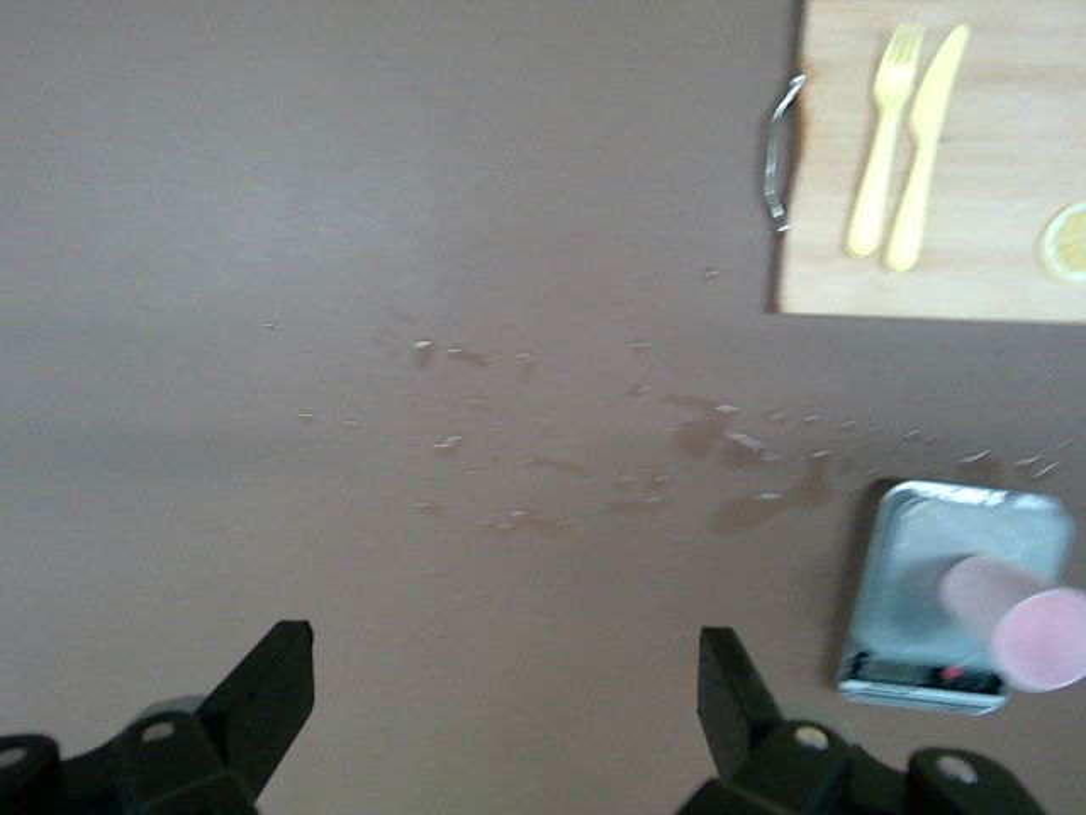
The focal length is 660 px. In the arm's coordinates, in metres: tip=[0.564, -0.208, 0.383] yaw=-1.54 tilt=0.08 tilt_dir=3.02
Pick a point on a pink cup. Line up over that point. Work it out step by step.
Pink cup: at (1027, 618)
Going straight down, the gripper lands at: (541, 410)
Offset right in the picture: about 0.331 m
Offset up in the picture: about -0.130 m
Picture right, in the arm's axes = (cos(yaw), sin(yaw)) = (cos(-1.54), sin(-1.54)) = (0.031, -1.000)
Picture up, in the arm's axes = (-sin(yaw), cos(yaw)) = (1.000, 0.031)
Move = offset right * picture right + offset up * picture up = 0.331 * (0.031, -1.000) + (-0.130) * (1.000, 0.031) = (-0.120, -0.335) m
Goal = tip + move = (0.564, -0.208) + (-0.120, -0.335) = (0.444, -0.543) m
Length of the move = sqrt((-0.120)^2 + (-0.335)^2) = 0.356 m
Lined up to begin with (within 0.02 m)? 0.356 >= 0.02, so no
